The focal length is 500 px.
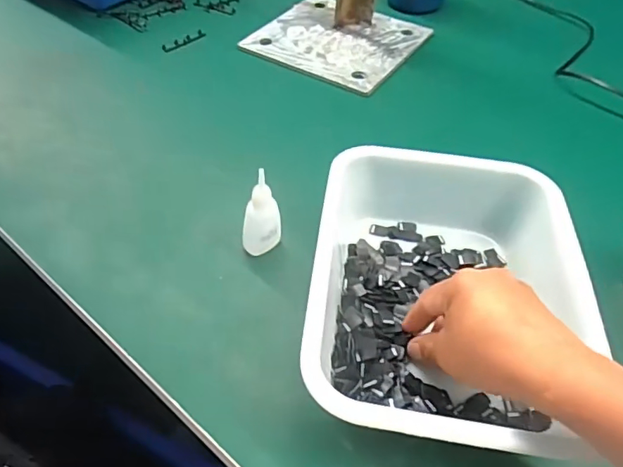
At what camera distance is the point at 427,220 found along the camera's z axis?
0.472 metres

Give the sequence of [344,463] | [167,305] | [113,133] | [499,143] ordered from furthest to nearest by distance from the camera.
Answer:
[499,143]
[113,133]
[167,305]
[344,463]

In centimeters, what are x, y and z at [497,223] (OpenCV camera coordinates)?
(16.2, -0.8, 45.7)

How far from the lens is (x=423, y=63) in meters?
0.671

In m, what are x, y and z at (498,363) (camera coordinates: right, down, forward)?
(0.101, 0.072, 0.281)

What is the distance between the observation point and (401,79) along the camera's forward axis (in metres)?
0.642

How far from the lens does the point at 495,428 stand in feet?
0.924

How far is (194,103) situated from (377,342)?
35.6 centimetres

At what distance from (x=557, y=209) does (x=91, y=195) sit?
0.408 m

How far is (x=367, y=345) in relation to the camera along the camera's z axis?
14.34 inches

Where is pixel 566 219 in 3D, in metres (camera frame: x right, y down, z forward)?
(0.193, -0.010, 0.401)

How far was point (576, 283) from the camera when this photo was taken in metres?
0.361

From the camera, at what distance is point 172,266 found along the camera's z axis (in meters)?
0.423

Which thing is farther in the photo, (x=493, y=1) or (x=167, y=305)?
(x=493, y=1)

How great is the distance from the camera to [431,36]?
0.726 meters

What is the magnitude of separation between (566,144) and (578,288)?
0.283 metres

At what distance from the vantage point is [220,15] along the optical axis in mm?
747

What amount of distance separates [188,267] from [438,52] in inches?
18.56

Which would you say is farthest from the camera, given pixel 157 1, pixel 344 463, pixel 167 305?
pixel 157 1

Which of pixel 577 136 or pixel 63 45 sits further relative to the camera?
pixel 63 45

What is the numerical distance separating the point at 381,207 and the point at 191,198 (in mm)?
178

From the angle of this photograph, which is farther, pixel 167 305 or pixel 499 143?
pixel 499 143

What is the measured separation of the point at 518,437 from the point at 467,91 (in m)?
0.460
